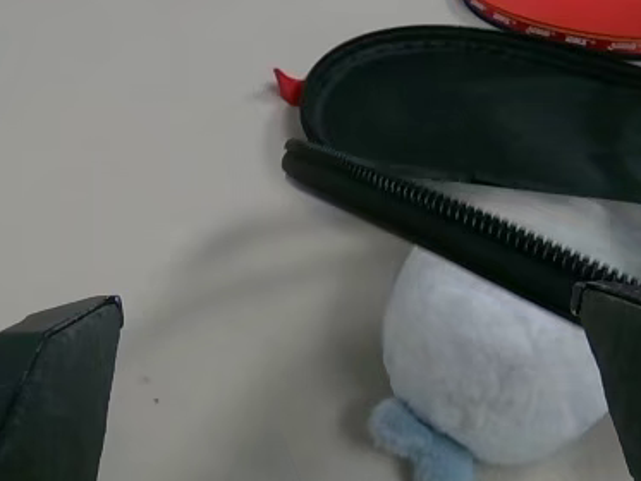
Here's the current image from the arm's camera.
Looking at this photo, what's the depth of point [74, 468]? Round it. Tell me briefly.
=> 0.08 m, roughly.
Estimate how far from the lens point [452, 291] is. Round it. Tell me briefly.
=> 0.17 m from the camera.
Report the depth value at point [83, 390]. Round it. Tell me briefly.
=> Approximately 0.08 m.
